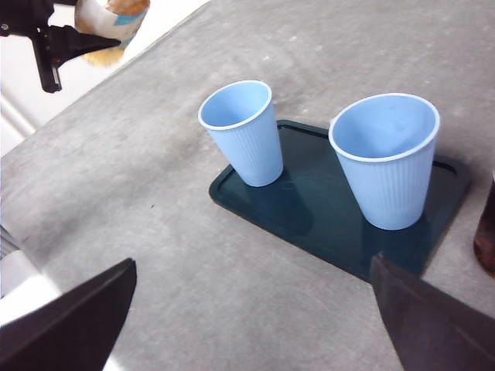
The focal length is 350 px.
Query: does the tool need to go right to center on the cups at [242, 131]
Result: no
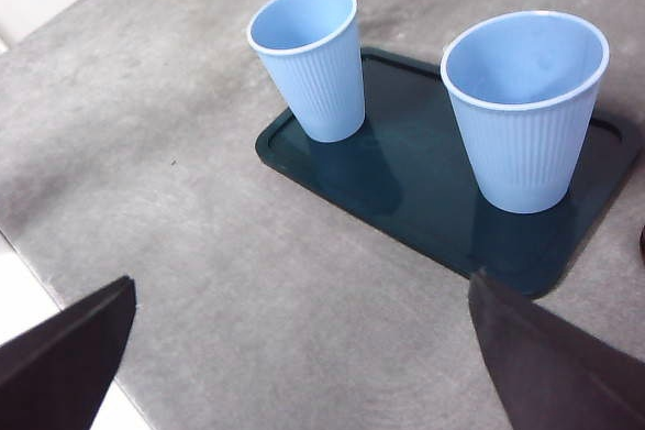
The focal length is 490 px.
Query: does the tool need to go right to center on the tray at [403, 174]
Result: yes
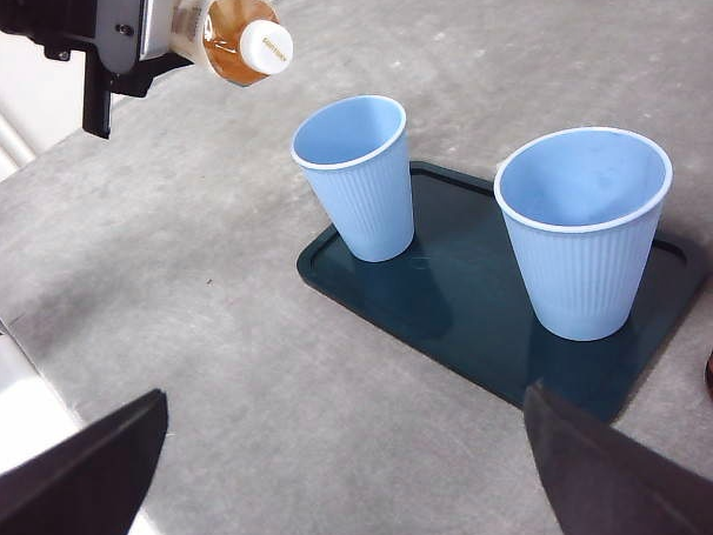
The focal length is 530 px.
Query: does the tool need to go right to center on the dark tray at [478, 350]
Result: yes
